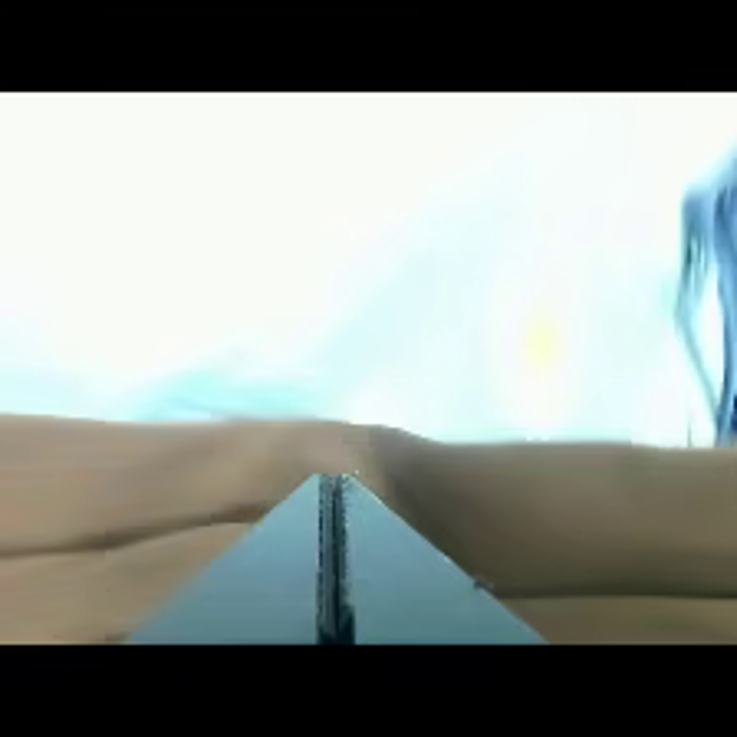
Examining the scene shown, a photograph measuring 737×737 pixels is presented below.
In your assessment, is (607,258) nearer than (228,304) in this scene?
No

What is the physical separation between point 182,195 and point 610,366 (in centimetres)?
38.1

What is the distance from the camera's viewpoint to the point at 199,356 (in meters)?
0.329

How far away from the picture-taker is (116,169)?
0.292 meters

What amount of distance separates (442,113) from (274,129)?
0.388 feet

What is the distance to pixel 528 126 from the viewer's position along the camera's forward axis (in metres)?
0.475

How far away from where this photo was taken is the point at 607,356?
1.899 feet

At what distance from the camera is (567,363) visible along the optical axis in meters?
0.539

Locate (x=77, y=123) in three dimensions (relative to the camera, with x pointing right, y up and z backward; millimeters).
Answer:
(-94, 91, -279)

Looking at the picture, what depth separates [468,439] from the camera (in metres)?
0.468

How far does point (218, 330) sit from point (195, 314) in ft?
0.044

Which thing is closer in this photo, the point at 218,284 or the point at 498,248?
the point at 218,284

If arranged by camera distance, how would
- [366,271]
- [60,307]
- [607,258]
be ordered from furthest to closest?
[607,258] > [366,271] > [60,307]

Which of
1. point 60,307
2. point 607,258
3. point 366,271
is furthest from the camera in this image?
point 607,258

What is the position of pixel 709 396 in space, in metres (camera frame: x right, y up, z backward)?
(0.336, -0.014, -0.726)

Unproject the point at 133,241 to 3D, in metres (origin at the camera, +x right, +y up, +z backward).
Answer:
(-0.080, 0.053, -0.301)

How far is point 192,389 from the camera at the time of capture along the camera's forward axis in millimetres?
329

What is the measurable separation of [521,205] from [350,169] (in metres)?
0.148

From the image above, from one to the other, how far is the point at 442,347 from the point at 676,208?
1.015ft

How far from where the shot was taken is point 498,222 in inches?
18.30

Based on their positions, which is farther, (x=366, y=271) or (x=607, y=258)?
(x=607, y=258)

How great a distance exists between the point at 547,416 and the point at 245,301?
265 millimetres

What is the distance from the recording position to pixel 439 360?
440mm
